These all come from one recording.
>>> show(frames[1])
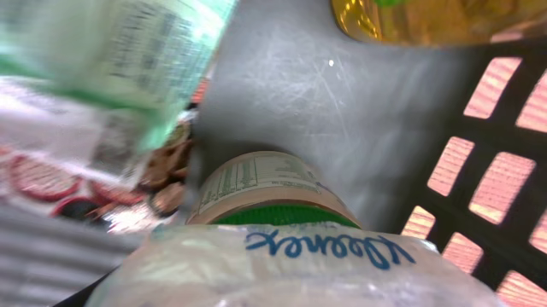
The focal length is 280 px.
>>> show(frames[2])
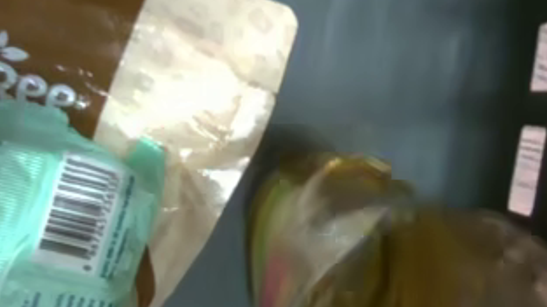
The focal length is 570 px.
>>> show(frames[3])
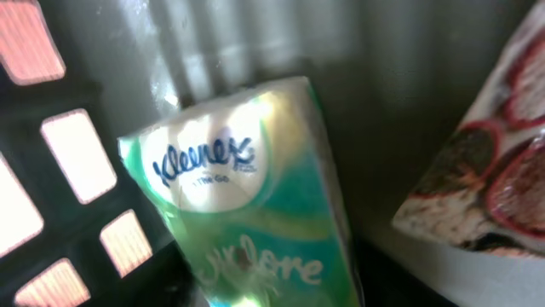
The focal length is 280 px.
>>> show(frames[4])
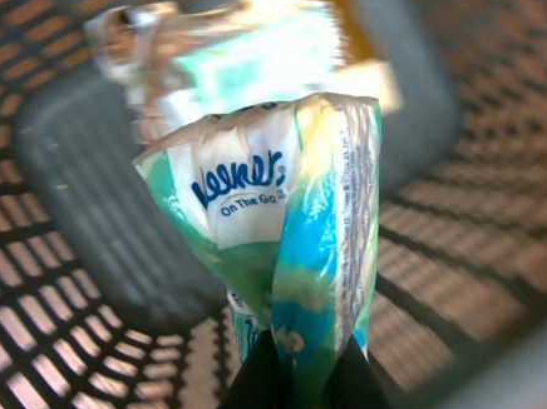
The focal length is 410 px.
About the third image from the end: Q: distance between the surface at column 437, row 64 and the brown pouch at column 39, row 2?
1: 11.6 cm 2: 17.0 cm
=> 1
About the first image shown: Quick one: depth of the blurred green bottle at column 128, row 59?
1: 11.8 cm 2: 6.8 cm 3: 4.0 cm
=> 2
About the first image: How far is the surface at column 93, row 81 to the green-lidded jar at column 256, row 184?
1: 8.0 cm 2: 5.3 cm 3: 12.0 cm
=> 2
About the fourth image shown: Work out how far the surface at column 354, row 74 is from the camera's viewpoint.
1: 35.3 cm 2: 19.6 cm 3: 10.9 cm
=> 1
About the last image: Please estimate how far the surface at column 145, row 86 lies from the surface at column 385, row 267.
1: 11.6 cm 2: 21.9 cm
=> 2
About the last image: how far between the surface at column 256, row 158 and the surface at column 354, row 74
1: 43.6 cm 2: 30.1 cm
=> 2
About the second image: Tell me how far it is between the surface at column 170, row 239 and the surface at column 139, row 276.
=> 1.5 cm
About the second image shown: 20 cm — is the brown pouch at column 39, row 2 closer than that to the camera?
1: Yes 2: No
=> 1
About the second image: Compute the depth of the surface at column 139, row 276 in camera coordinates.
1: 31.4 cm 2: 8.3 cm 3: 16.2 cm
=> 3
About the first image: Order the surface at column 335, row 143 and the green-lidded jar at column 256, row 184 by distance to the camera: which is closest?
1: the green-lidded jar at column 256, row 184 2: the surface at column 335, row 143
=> 1
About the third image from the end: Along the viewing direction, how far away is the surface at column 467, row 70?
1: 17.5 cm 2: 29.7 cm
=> 1
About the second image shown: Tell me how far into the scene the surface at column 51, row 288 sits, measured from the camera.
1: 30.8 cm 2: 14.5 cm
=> 2
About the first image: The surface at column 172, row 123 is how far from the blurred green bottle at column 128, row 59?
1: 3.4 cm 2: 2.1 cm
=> 2
